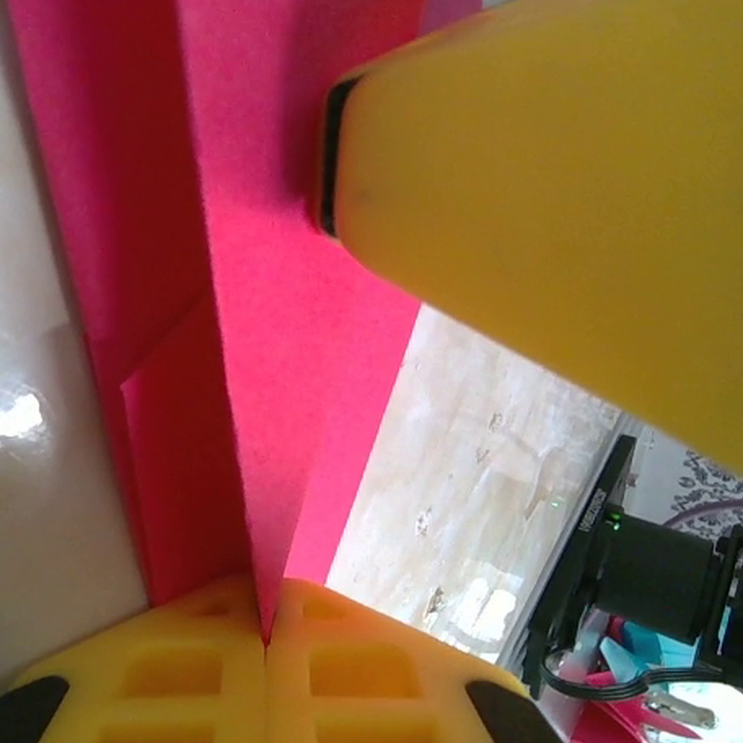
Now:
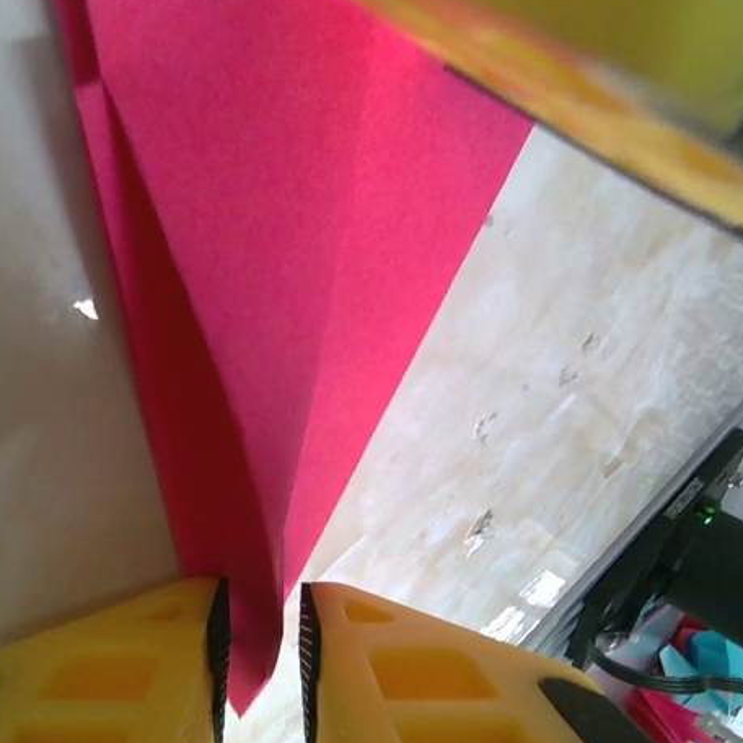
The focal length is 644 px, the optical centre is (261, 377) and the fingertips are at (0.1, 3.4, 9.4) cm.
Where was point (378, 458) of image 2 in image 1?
[344, 583]
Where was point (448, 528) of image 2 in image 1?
[409, 615]
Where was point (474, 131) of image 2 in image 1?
[385, 310]
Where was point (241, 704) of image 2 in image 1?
out of view
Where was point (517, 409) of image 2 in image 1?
[447, 497]
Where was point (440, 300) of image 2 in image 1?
[374, 439]
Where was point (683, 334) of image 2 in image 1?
[564, 384]
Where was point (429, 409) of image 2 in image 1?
[377, 527]
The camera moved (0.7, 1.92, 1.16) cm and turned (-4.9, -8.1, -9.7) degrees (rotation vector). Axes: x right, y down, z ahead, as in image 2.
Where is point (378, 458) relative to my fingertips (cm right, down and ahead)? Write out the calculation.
In image 1: (344, 583)
Lens distortion: small
Without the rotation = (344, 583) rotated by (4.9, 8.1, 9.7) degrees = (403, 547)
Parallax in y = 547 - 458 = 89 px
Pixels from centre = 547 - 377 = 170 px
Depth = (focal length * move down - pixels from centre * move ahead) / parallax = (644 * 1.92 - 170 * 1.16) / 89 = (1236.48 - 197.2) / 89 = 1039.28 / 89 = 11.7 cm
Right of the camera = (x - centre x) * depth / focal length = (378 - 261) * 11.7 / 644 = 2.1 cm
Down from the camera = (y - centre y) * depth / focal length = (458 - 377) * 11.7 / 644 = 1.5 cm
From the fingertips = (right, down, depth) - fingertips = (2.1, 1.5, 11.7) - (0.1, 3.4, 9.4) = (2.0, -1.9, 2.3) cm
Would closing now pinch that exact spot? no
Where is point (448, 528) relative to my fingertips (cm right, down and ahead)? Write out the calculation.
In image 1: (409, 615)
Lens distortion: small
Without the rotation = (409, 615) rotated by (4.9, 8.1, 9.7) degrees = (463, 591)
Parallax in y = 591 - 528 = 63 px
Pixels from centre = 591 - 377 = 214 px
Depth = (focal length * move down - pixels from centre * move ahead) / parallax = (644 * 1.92 - 214 * 1.16) / 63 = (1236.48 - 248.24) / 63 = 988.24 / 63 = 15.7 cm
Right of the camera = (x - centre x) * depth / focal length = (448 - 261) * 15.7 / 644 = 4.6 cm
Down from the camera = (y - centre y) * depth / focal length = (528 - 377) * 15.7 / 644 = 3.7 cm
From the fingertips = (right, down, depth) - fingertips = (4.6, 3.7, 15.7) - (0.1, 3.4, 9.4) = (4.5, 0.3, 6.3) cm
Would closing now pinch that exact spot? no
